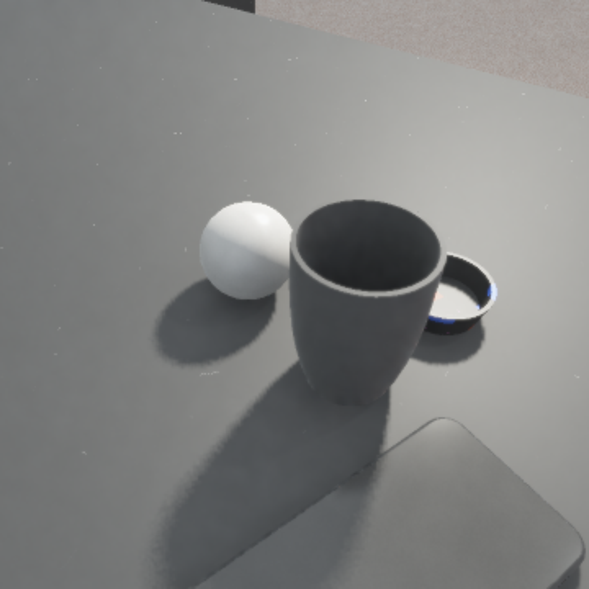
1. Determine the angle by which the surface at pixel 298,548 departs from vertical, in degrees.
~90 degrees
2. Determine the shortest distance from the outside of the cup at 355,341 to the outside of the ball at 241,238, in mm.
~24 millimeters
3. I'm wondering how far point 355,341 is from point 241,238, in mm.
~91 millimeters
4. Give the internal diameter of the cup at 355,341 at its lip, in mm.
~58 millimeters
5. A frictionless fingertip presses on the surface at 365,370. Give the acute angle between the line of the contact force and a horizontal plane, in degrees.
~6 degrees
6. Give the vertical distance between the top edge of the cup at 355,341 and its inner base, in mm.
~80 millimeters
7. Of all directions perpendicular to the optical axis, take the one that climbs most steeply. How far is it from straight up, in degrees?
~45 degrees
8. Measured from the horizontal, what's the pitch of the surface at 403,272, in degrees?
~87 degrees
